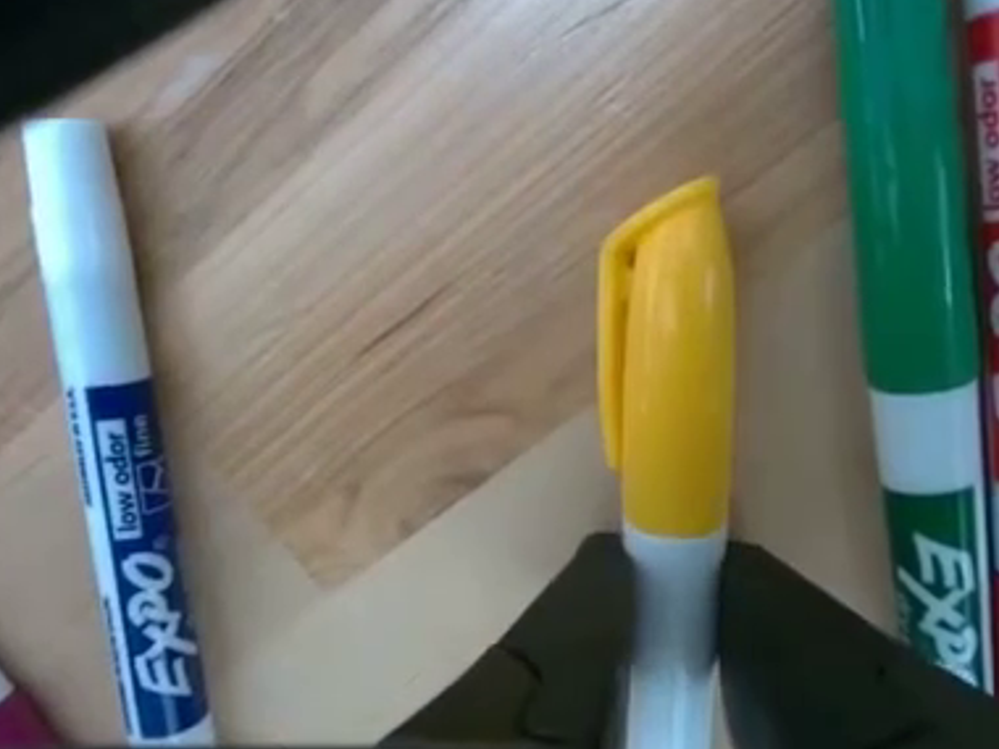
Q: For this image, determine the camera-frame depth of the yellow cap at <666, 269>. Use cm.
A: 9.2 cm or so.
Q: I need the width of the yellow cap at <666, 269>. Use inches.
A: Approximately 0.6 in.
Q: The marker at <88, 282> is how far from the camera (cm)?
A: 10.1 cm, roughly.
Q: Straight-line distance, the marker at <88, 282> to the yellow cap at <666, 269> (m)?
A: Looks like 0.069 m.
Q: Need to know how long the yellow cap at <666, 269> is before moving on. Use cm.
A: I'd say 3.8 cm.
